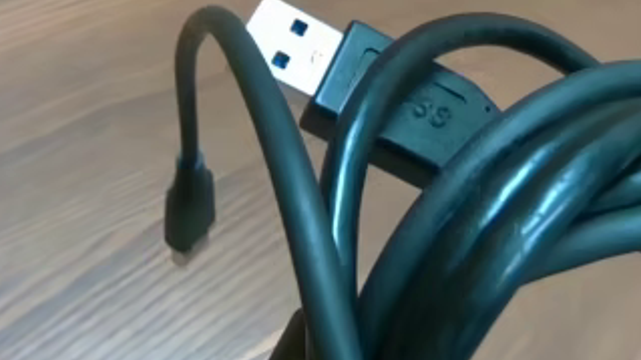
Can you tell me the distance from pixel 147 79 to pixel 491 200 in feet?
1.619

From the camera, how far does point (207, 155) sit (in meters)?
0.500

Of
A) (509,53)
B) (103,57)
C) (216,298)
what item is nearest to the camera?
(216,298)

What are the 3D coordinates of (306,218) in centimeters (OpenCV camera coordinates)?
(-0.1, 0.4, 7.6)

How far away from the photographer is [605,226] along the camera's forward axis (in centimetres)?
7.6

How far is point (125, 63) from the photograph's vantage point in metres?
0.540

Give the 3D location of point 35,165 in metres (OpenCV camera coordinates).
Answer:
(-0.196, -0.011, 0.467)

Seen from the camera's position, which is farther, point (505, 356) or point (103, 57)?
point (103, 57)

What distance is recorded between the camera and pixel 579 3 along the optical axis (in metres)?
0.745

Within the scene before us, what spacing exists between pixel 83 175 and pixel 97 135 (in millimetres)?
37

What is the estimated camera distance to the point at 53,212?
449 mm

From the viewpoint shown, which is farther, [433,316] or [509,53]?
[509,53]

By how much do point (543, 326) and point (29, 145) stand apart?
0.387 meters

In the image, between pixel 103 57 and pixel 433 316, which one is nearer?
pixel 433 316

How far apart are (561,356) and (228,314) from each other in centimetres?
23.1

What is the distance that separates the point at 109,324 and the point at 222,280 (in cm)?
7.2

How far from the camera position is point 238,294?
43.9 centimetres

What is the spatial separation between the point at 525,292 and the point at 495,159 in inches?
17.09

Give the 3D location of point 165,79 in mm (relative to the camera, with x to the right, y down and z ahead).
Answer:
(-125, -83, 538)

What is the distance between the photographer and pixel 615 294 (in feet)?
1.635

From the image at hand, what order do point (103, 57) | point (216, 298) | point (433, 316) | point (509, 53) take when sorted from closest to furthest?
point (433, 316) < point (216, 298) < point (103, 57) < point (509, 53)

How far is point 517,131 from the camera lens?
3.10 inches

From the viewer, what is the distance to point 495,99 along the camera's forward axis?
608 mm
